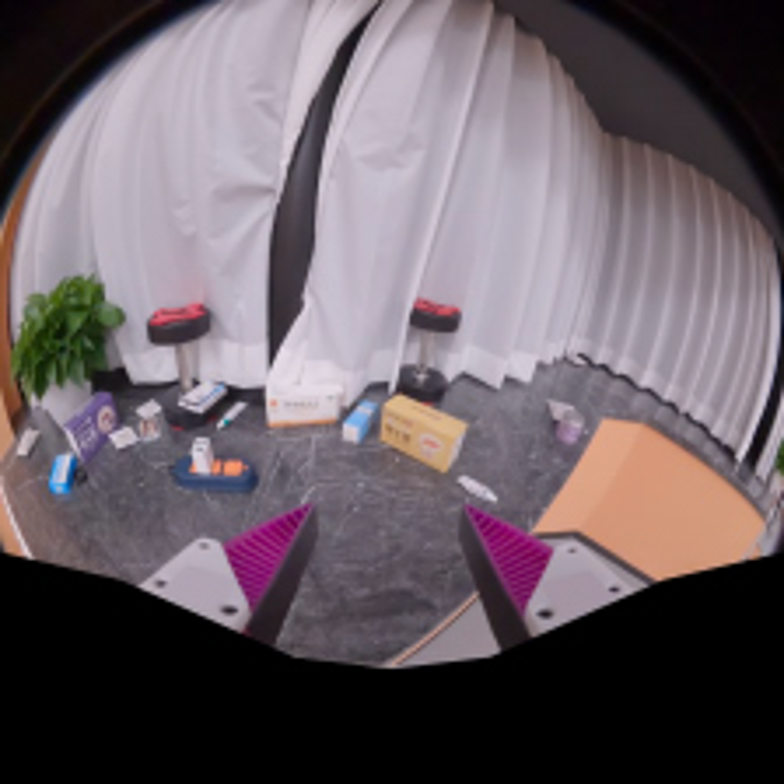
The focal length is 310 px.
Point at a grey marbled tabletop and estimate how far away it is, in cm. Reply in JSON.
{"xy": [386, 491], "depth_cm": 56.6}
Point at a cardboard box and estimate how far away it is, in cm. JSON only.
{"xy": [425, 432], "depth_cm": 62.2}
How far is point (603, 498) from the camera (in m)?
1.278
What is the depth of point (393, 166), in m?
0.492
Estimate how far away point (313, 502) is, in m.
0.514
